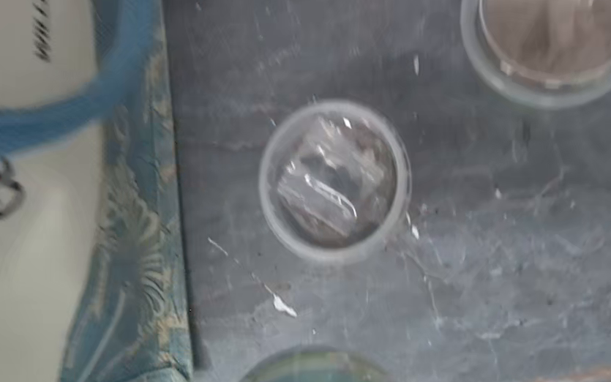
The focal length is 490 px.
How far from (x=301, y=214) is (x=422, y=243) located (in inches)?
3.14

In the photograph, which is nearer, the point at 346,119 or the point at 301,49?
the point at 346,119

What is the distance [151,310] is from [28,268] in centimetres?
10.0

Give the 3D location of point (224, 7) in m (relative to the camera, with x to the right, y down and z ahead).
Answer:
(-0.051, -0.109, 0.313)

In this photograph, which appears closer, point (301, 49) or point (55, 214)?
point (55, 214)

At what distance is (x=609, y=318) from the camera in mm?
240

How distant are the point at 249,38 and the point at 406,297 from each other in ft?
0.569

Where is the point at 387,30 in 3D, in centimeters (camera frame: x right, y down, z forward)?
(4.9, -8.9, 28.5)

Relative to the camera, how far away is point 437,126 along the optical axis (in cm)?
27.2

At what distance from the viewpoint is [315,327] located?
0.278m

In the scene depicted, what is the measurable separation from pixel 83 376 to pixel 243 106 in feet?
0.522

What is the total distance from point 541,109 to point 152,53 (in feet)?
0.775

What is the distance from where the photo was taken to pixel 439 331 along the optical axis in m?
0.260

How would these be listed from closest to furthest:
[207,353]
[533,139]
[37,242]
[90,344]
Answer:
[37,242], [90,344], [533,139], [207,353]

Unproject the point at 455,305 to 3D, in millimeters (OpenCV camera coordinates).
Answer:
(81, 57, 259)

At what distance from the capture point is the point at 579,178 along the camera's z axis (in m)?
0.251

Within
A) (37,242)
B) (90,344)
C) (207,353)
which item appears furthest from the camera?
(207,353)

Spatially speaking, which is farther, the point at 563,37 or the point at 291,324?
the point at 291,324

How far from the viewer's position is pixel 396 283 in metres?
0.269

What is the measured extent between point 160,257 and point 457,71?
0.198 metres

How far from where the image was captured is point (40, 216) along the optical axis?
0.186 meters

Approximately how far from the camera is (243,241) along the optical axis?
29.3 cm

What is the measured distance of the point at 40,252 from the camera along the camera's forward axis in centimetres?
18.9
